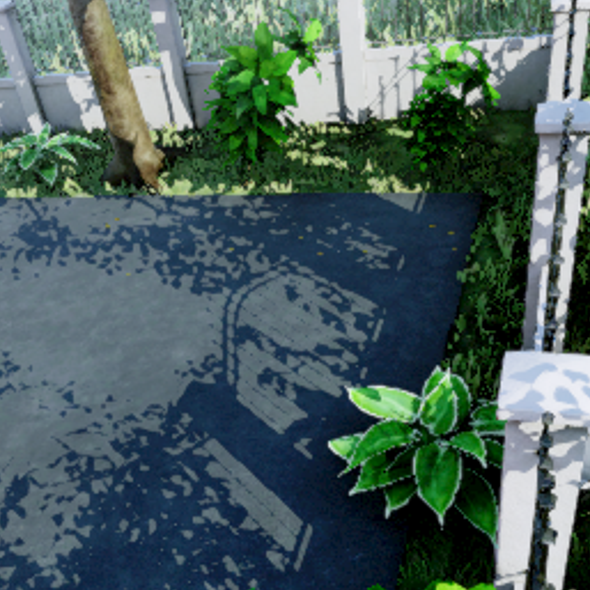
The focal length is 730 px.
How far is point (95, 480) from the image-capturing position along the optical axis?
22.4ft

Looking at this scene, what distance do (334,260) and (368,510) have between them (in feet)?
14.1

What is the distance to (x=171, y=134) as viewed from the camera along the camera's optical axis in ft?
47.5

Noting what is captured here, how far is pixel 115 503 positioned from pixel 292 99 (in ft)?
20.9

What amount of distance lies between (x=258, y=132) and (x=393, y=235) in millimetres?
2913

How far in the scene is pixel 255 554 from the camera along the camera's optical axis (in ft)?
19.2

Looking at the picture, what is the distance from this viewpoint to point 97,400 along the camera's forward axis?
7906 mm

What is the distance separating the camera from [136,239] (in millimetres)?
11101

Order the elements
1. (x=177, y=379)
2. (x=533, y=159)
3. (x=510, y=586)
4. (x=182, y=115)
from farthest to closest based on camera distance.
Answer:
1. (x=182, y=115)
2. (x=533, y=159)
3. (x=177, y=379)
4. (x=510, y=586)

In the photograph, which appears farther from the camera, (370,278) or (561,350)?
(370,278)

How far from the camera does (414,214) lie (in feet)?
34.6

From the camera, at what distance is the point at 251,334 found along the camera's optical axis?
8.60 metres

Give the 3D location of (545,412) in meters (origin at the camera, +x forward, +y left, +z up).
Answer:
(3.28, -1.10, -0.54)

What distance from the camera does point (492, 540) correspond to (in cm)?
543

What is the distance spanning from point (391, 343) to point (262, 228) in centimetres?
346

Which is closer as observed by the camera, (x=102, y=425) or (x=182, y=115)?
(x=102, y=425)

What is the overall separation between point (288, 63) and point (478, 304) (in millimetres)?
4610

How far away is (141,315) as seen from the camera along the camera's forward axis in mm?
9279

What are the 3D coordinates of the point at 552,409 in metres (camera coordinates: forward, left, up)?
(3.28, -1.13, -0.52)

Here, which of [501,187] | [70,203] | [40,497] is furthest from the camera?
[70,203]

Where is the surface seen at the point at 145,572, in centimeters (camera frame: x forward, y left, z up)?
(583, 125, -234)

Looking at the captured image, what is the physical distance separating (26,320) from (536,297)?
635 cm

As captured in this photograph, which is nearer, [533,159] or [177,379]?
[177,379]
